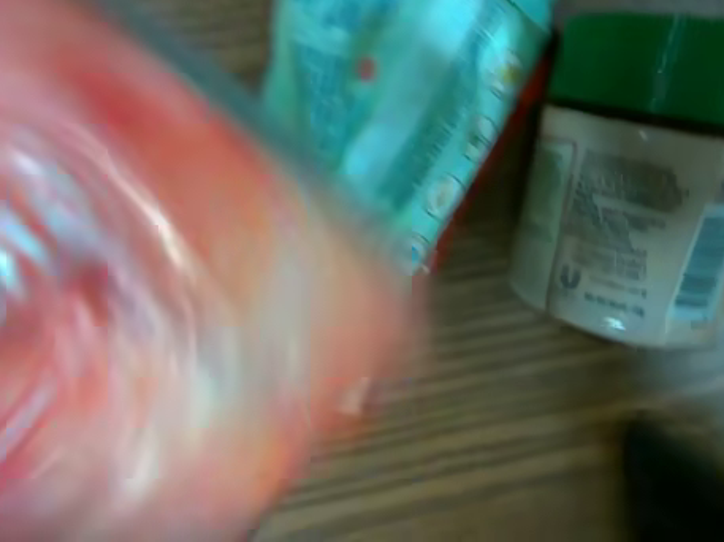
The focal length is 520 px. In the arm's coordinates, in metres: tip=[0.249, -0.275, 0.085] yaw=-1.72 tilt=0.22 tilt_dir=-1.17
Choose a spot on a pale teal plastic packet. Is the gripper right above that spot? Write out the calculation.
Pale teal plastic packet: pixel (406, 48)
Going straight down, the gripper lands at: (361, 261)
Gap right in the picture ≈ 0.010 m
Gap up in the picture ≈ 0.069 m
Picture right, in the arm's axes = (cos(yaw), sin(yaw)) = (cos(-1.72), sin(-1.72)) = (-0.149, -0.989)
Picture up, in the arm's axes = (-sin(yaw), cos(yaw)) = (0.989, -0.149)
Move = gap right × picture right + gap up × picture up = 0.010 × (-0.149, -0.989) + 0.069 × (0.989, -0.149) = (0.067, -0.020) m
Target = tip + move = (0.249, -0.275) + (0.067, -0.020) = (0.316, -0.295) m
Distance to move = √(0.067² + (-0.020)²) = 0.070 m
Lined up (within 0.02 m)? 0.070 ≥ 0.02, so no
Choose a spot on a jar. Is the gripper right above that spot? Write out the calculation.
Jar: pixel (682, 89)
Going straight down, the gripper lands at: (361, 261)
Gap right in the picture ≈ 0.071 m
Gap up in the picture ≈ 0.061 m
Picture right, in the arm's axes = (cos(yaw), sin(yaw)) = (cos(-1.72), sin(-1.72)) = (-0.149, -0.989)
Picture up, in the arm's axes = (-sin(yaw), cos(yaw)) = (0.989, -0.149)
Move = gap right × picture right + gap up × picture up = 0.071 × (-0.149, -0.989) + 0.061 × (0.989, -0.149) = (0.050, -0.079) m
Target = tip + move = (0.249, -0.275) + (0.050, -0.079) = (0.299, -0.354) m
Distance to move = √(0.050² + (-0.079)²) = 0.093 m
Lined up (within 0.02 m)? 0.093 ≥ 0.02, so no
